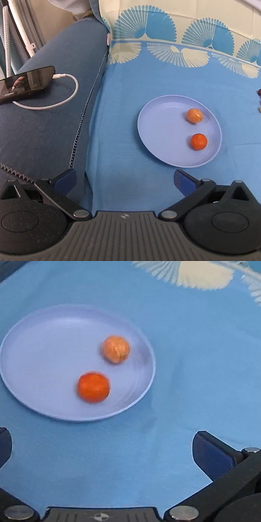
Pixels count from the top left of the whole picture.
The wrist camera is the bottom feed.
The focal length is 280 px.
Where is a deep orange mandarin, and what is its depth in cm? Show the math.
Location: (92, 387)
Edge pixels: (77, 385), (109, 390)
Span in pixels = √((109 − 77)² + (390 − 385)²) = 32 px
Actual span ≈ 3.8 cm
Distance from the camera = focal length × actual span ÷ span in pixels = 280 × 3.8 ÷ 32 = 33.2 cm
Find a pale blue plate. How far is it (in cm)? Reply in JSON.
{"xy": [45, 347], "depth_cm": 37.8}
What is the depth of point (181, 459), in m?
0.29
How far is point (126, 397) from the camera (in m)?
0.33
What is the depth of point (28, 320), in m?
0.39
